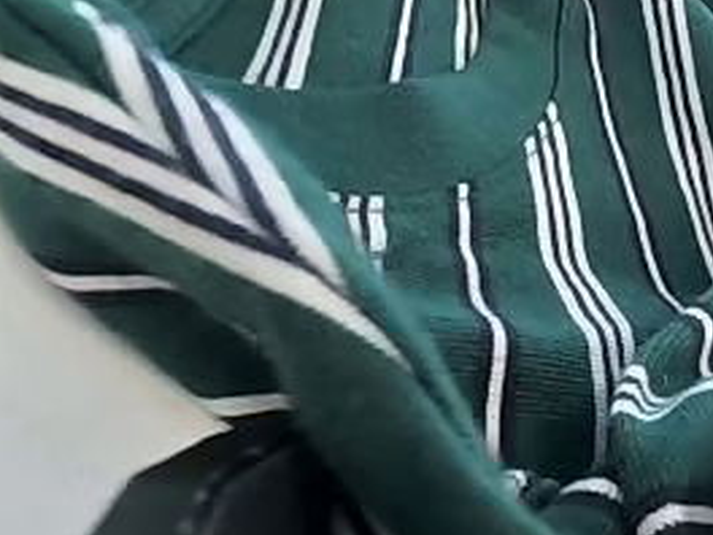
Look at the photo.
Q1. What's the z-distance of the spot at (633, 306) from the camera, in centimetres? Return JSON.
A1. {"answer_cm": 13.3}

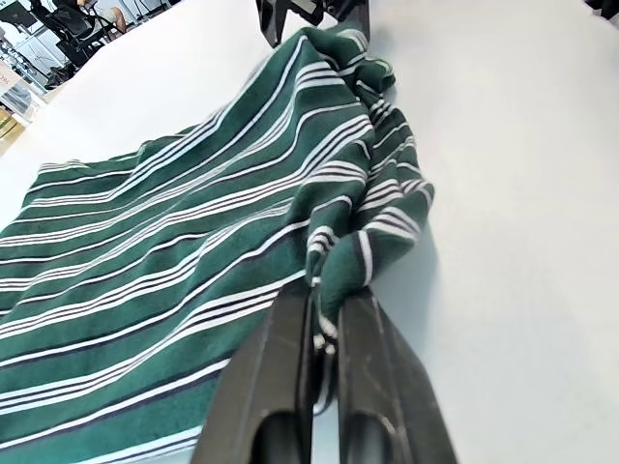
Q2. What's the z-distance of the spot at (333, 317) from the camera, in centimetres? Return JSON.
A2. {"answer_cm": 7.4}

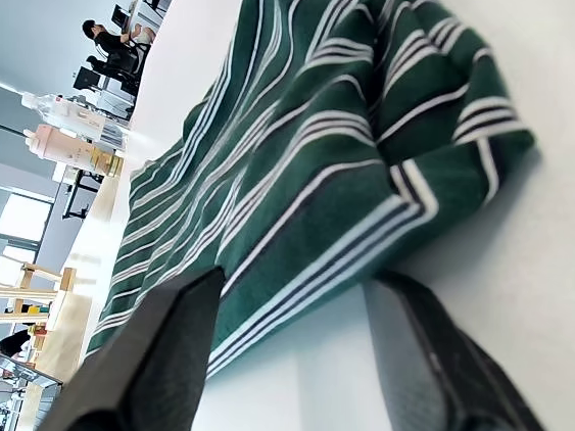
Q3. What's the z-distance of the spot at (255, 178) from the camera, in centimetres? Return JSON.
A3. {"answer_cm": 12.5}

